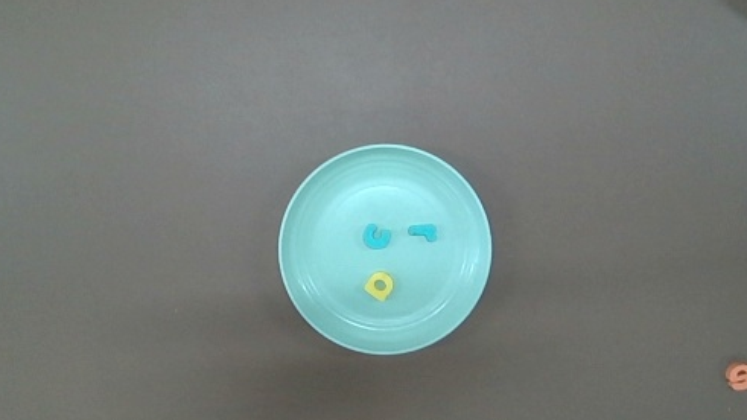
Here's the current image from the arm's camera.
the round pale mint-green plate at (x=390, y=187) width ... 7.7 inches
the round pale mint-green plate at (x=390, y=187) camera depth ... 22.2 inches
